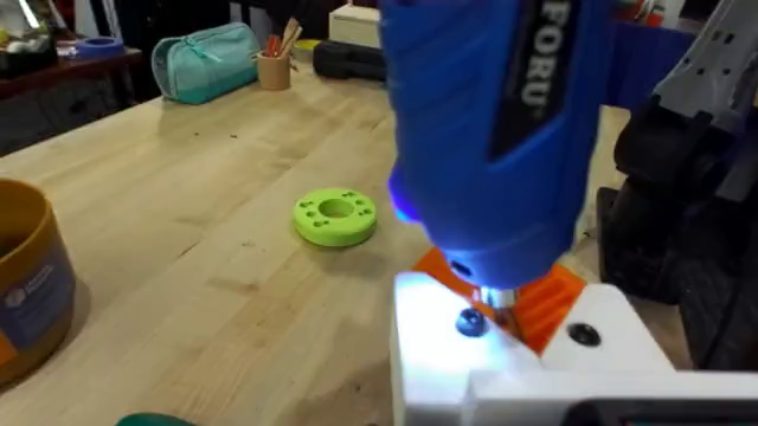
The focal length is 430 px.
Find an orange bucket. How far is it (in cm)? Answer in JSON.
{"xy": [24, 297], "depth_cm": 27.4}
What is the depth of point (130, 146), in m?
0.578
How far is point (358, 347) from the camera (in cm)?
33.8
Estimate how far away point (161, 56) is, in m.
0.675
